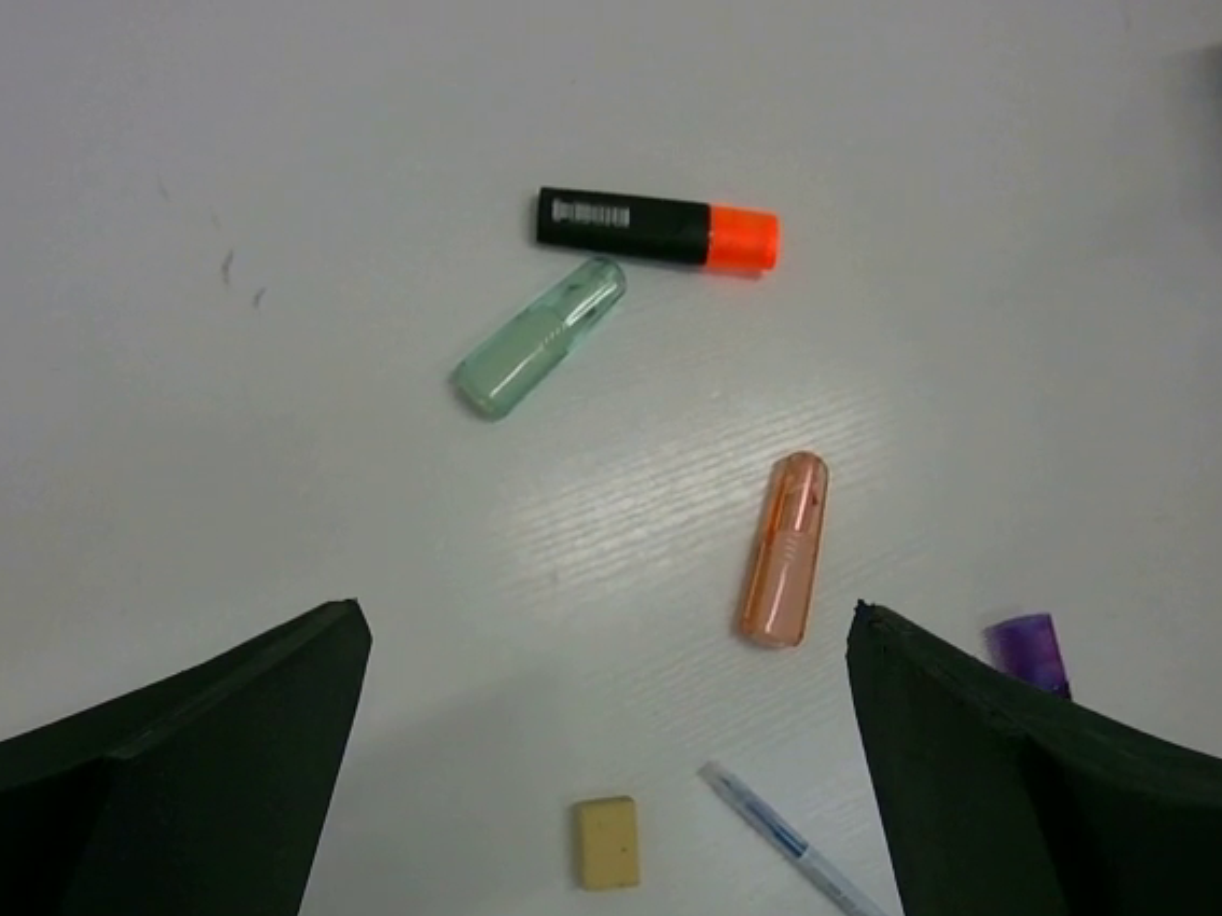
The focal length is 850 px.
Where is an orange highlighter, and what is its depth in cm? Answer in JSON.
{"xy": [774, 608], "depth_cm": 35.3}
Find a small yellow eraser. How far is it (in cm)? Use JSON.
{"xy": [608, 824], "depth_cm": 32.9}
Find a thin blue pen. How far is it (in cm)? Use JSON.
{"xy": [723, 781], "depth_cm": 35.0}
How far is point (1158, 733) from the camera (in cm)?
40.4
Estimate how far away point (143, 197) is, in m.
0.324
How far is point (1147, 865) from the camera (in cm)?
6.3
